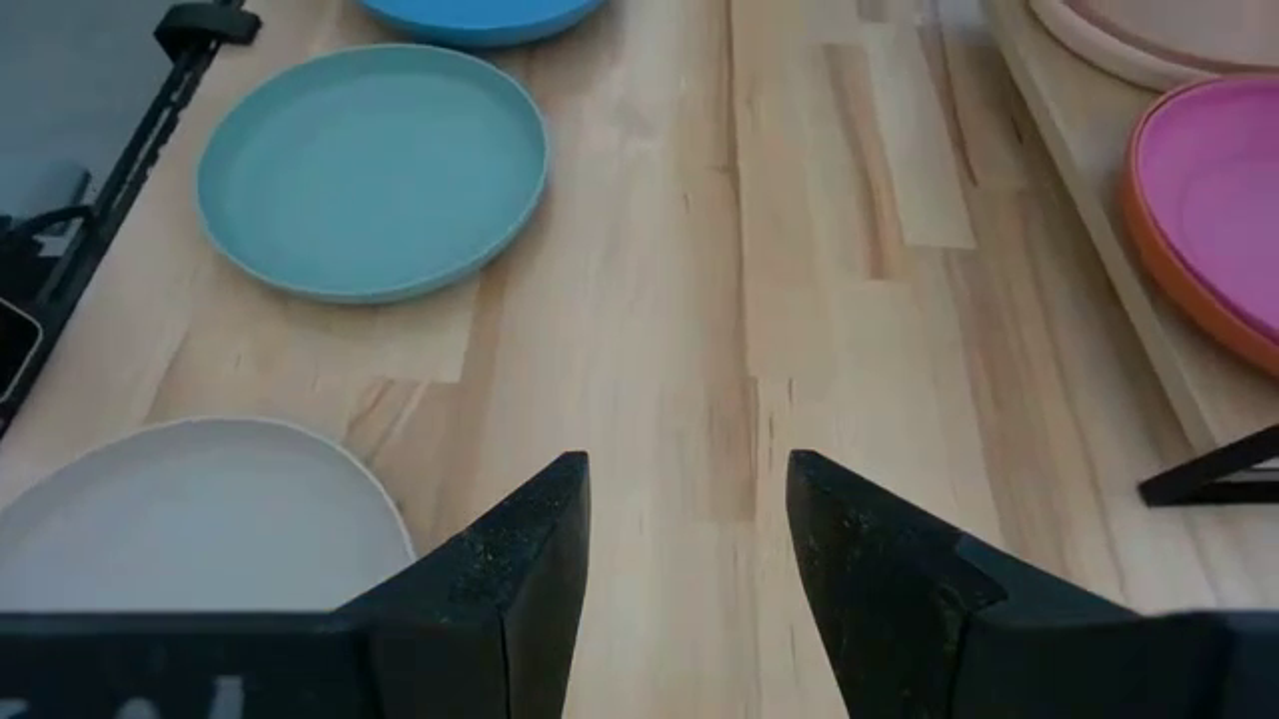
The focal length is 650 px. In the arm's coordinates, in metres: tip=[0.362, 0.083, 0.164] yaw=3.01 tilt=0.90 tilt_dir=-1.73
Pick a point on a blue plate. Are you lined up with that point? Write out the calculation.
Blue plate: pixel (370, 176)
Going straight down, the gripper lands at: (642, 634)
Gap right in the image ≈ -0.152 m
Gap up in the image ≈ 0.234 m
Image right, in the arm's axes = (cos(yaw), sin(yaw)) = (cos(3.01), sin(3.01)) = (-0.991, 0.131)
Image up, in the arm's axes = (-sin(yaw), cos(yaw)) = (-0.131, -0.991)
Move = gap right × image right + gap up × image up = -0.152 × (-0.991, 0.131) + 0.234 × (-0.131, -0.991) = (0.120, -0.252) m
New position = tip + move = (0.362, 0.083) + (0.120, -0.252) = (0.482, -0.169) m
Distance to move = √(0.120² + (-0.252)²) = 0.279 m
Lined up (within 0.02 m)? 0.279 ≥ 0.02, so no
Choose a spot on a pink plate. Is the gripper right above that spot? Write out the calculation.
Pink plate: pixel (1210, 136)
Going straight down, the gripper lands at: (642, 634)
Gap right in the image ≈ 0.285 m
Gap up in the image ≈ 0.228 m
Image right, in the arm's axes = (cos(yaw), sin(yaw)) = (cos(3.01), sin(3.01)) = (-0.991, 0.131)
Image up, in the arm's axes = (-sin(yaw), cos(yaw)) = (-0.131, -0.991)
Move = gap right × image right + gap up × image up = 0.285 × (-0.991, 0.131) + 0.228 × (-0.131, -0.991) = (-0.312, -0.189) m
New position = tip + move = (0.362, 0.083) + (-0.312, -0.189) = (0.050, -0.106) m
Distance to move = √((-0.312)² + (-0.189)²) = 0.365 m
Lined up (within 0.02 m)? 0.365 ≥ 0.02, so no
